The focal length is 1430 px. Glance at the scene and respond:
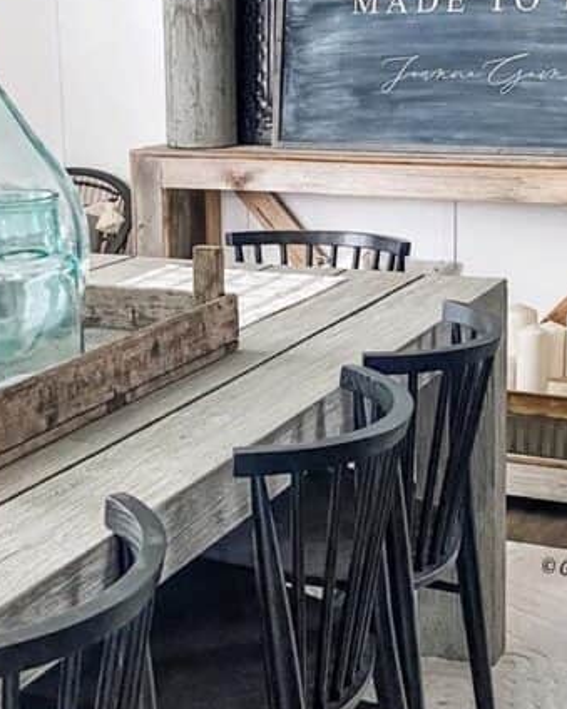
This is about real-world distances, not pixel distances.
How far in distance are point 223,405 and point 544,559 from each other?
163cm

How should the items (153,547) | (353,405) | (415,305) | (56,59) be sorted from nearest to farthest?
1. (153,547)
2. (353,405)
3. (415,305)
4. (56,59)

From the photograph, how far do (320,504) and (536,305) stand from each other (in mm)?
1631

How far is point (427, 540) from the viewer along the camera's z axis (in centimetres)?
214

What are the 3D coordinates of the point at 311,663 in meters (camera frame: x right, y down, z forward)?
(0.04, 0.39, 1.81)

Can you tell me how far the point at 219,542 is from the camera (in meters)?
2.26

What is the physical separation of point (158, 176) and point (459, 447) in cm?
191

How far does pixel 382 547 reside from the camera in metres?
1.78

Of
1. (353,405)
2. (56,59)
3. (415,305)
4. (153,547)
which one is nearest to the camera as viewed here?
(153,547)

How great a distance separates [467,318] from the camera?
225cm

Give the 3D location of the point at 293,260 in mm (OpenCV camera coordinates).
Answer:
(28, -263, 3976)

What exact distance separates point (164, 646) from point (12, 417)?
0.39 m

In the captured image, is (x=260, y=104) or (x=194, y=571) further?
(x=260, y=104)

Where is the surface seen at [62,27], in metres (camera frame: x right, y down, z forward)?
(-0.66, -0.98, 4.28)

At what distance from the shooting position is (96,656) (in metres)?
1.70

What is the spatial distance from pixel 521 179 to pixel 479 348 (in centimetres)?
149

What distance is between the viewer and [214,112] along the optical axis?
3826 mm

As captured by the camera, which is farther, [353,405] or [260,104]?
[260,104]

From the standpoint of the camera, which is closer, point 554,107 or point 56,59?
point 554,107

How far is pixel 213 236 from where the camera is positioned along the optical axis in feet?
13.5

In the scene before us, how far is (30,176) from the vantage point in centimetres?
197

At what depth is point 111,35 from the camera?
4215mm

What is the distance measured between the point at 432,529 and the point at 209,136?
6.32 feet
